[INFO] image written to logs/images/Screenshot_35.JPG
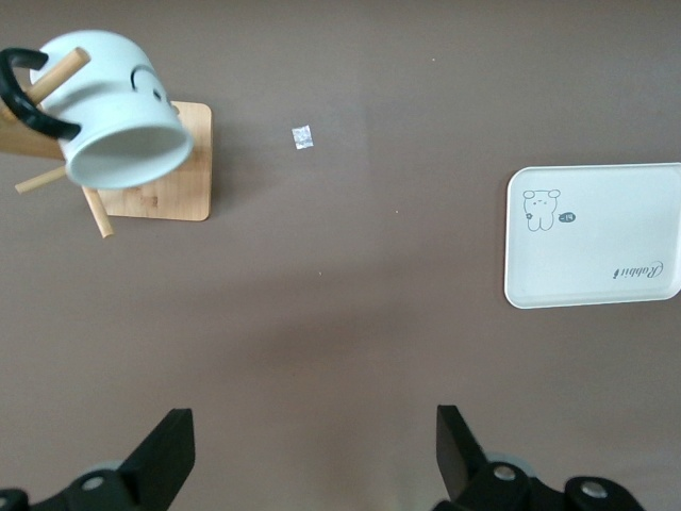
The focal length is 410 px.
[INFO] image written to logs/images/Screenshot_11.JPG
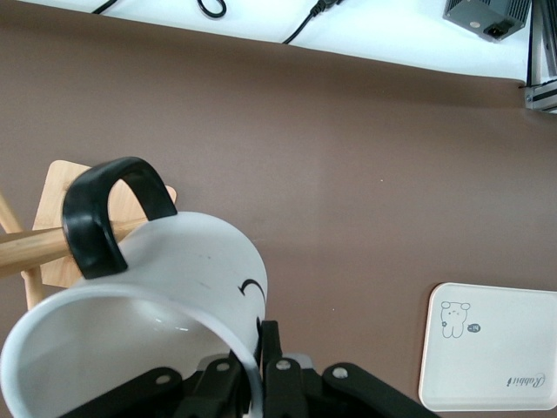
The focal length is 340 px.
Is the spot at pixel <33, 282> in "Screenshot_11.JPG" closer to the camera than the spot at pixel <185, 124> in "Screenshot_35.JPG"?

yes

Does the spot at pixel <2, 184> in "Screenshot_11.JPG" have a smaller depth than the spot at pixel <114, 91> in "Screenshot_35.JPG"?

no

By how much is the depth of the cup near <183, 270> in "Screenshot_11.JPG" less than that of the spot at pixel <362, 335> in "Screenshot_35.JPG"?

516 mm

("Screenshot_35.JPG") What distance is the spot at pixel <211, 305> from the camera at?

610 mm

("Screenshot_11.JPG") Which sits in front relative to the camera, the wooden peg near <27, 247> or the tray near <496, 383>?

the wooden peg

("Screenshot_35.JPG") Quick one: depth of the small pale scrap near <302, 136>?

583 mm

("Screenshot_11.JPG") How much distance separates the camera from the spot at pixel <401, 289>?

557 mm

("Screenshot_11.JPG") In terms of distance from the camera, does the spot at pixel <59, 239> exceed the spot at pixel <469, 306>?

no

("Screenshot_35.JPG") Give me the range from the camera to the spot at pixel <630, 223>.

649 mm

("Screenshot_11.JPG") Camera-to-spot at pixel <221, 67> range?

485 mm

